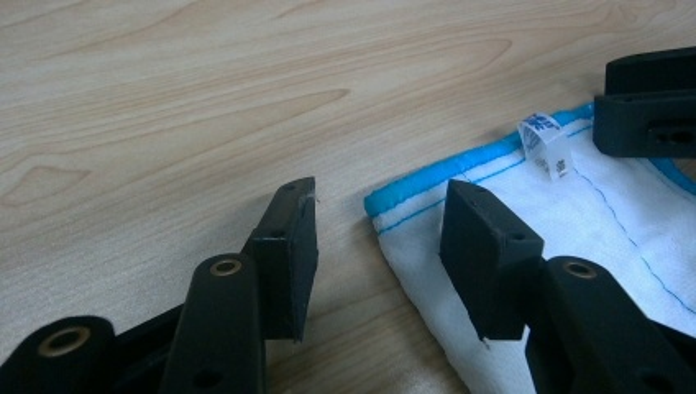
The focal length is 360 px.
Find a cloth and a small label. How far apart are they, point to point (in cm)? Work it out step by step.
Cloth: at (613, 215), depth ~ 11.7 cm
Small label: at (544, 142), depth ~ 11.1 cm
Gap across the image ~ 3.5 cm
Depth gap = 11.7 - 11.1 = 0.6 cm
Straight-line distance = sqrt(gap across the image**2 + depth gap**2) = sqrt(3.5**2 + 0.6**2) = 3.6 cm
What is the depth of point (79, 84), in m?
0.118
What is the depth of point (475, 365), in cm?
8.4
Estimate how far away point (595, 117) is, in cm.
14.1
